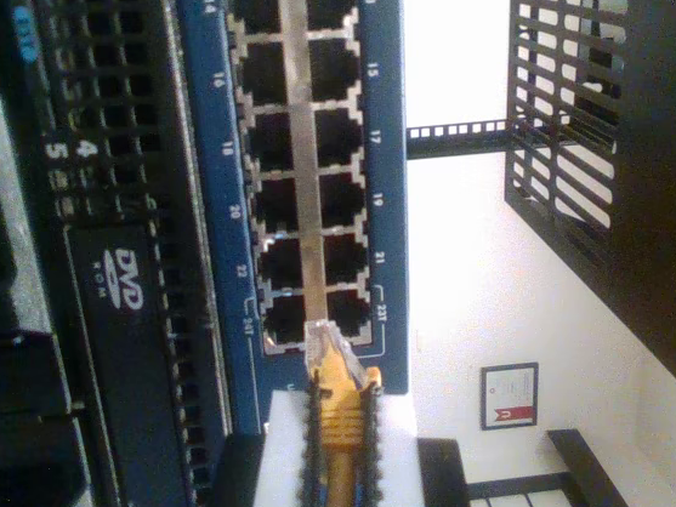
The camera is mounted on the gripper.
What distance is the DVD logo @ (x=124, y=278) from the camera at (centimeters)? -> 15.0 centimeters
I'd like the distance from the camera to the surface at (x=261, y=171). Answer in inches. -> 6.1 inches
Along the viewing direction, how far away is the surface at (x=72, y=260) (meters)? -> 0.147 meters
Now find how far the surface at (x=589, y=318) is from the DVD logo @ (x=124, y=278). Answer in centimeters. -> 309.9 centimeters
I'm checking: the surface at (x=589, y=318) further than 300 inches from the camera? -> No
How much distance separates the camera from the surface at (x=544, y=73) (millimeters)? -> 495 millimeters
